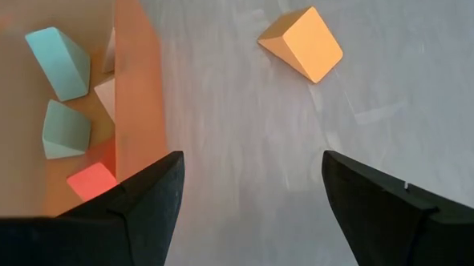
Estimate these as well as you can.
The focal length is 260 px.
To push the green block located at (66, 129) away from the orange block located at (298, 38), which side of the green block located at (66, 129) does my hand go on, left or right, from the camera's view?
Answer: right
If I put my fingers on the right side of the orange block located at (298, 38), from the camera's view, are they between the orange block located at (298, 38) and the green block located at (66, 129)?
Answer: no
